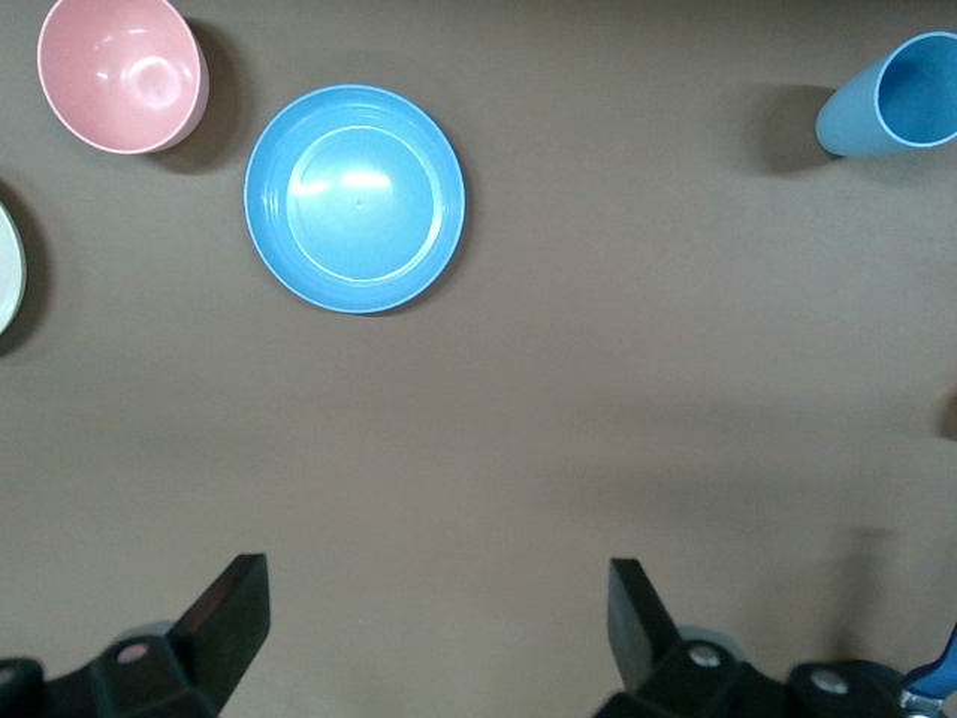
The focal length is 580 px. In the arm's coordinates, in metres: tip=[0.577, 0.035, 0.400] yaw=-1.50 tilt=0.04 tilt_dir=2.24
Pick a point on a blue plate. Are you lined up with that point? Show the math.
Blue plate: at (353, 175)
Going straight down, the gripper lands at: (482, 365)
Offset right in the picture ≈ -0.115 m
Offset up in the picture ≈ 0.177 m
Picture right, in the arm's axes = (cos(yaw), sin(yaw)) = (cos(-1.50), sin(-1.50)) = (0.071, -0.997)
Picture up, in the arm's axes = (-sin(yaw), cos(yaw)) = (0.997, 0.071)
Move = offset right × picture right + offset up × picture up = -0.115 × (0.071, -0.997) + 0.177 × (0.997, 0.071) = (0.168, 0.127) m
Goal = tip + move = (0.577, 0.035) + (0.168, 0.127) = (0.745, 0.162) m
Length of the move = √(0.168² + 0.127²) = 0.211 m
Lined up (within 0.02 m)? 0.211 ≥ 0.02, so no
